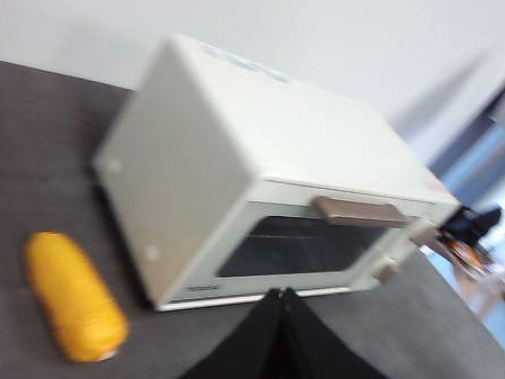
Question: Determine whether the oven is within 600 millimeters of the end-effector fingertips. Reply YES or NO.
Answer: YES

